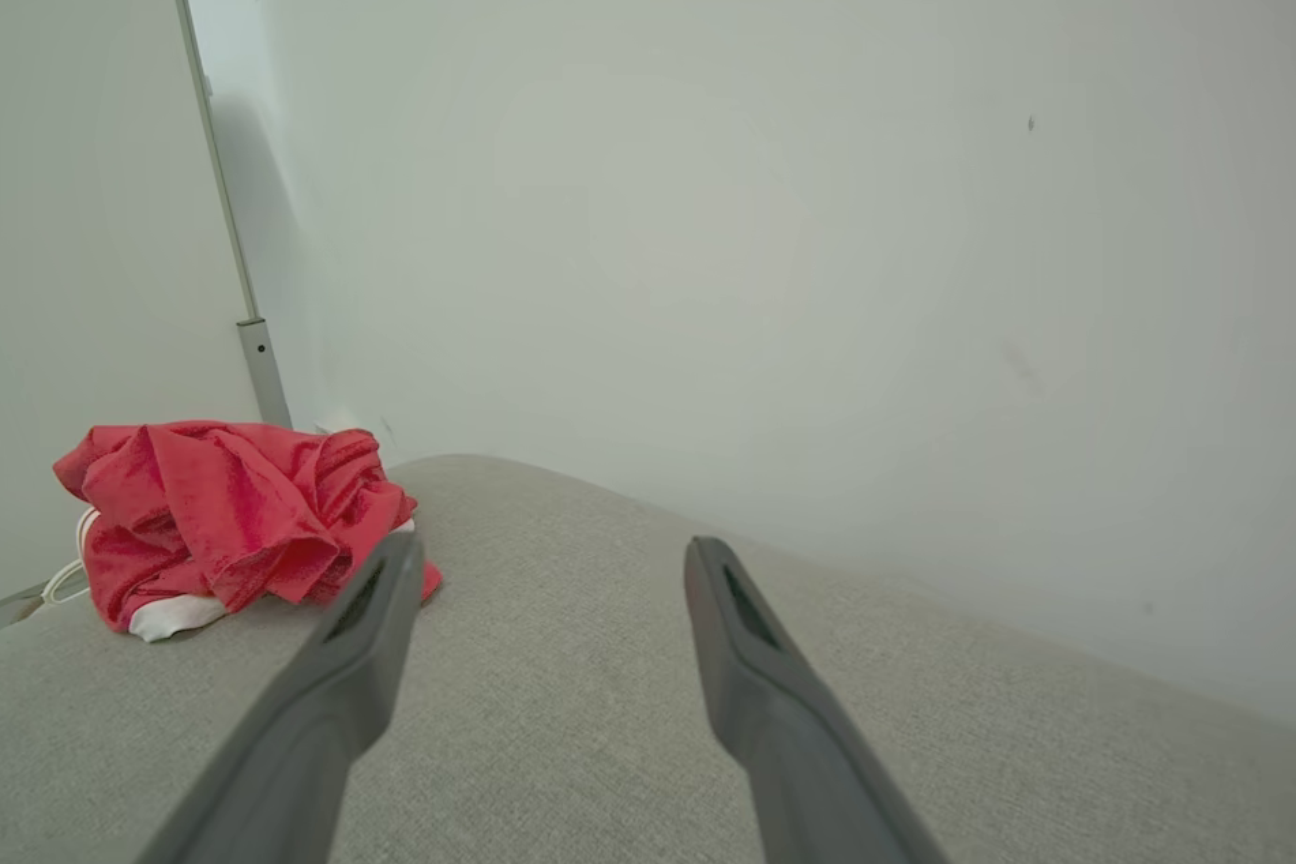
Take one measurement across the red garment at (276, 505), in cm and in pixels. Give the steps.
Physical span: about 17.6 cm
Edges: (88, 532), (400, 488)
Apparent span = sqrt((400 - 88)^2 + (532 - 488)^2) = 315 px
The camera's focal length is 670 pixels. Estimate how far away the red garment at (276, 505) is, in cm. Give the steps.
Depth = focal length * physical span / apparent span = 670 * 17.6 / 315 = 37.4 cm
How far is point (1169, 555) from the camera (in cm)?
47.1
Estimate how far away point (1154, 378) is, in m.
0.442
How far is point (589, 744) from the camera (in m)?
0.259
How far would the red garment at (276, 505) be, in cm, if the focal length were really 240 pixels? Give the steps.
Depth = focal length * physical span / apparent span = 240 * 17.6 / 315 = 13.4 cm
